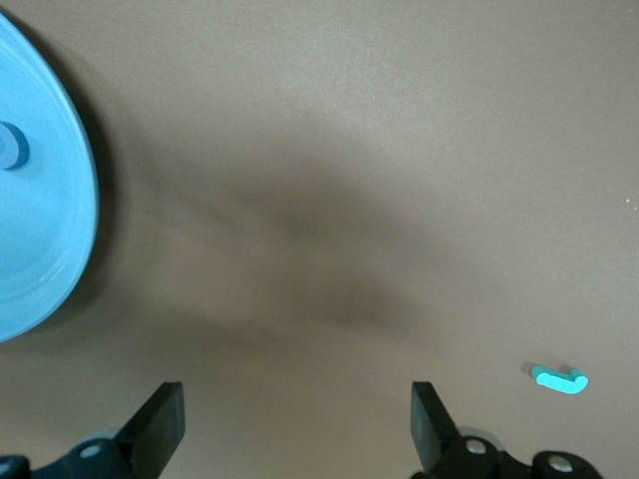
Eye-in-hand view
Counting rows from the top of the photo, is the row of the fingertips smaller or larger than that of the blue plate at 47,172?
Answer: The row number is larger for the fingertips.
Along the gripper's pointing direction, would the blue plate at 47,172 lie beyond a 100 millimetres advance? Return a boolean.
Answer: false
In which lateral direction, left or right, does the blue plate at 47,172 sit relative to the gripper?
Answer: The blue plate at 47,172? left.
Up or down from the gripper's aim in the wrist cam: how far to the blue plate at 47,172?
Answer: Estimate: 97 millimetres up.
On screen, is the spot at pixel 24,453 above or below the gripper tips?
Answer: The spot at pixel 24,453 appears below the gripper tips in the image.
